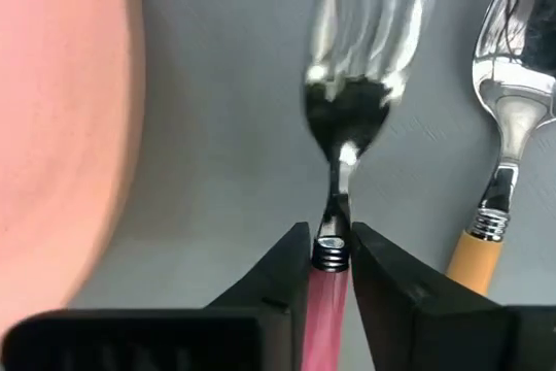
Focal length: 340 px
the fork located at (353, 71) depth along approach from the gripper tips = 15 mm
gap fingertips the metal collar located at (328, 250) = 9 mm
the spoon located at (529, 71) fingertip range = 80 mm
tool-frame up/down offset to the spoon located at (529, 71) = 52 mm up
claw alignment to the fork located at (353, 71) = 3 mm to the right, then 51 mm up
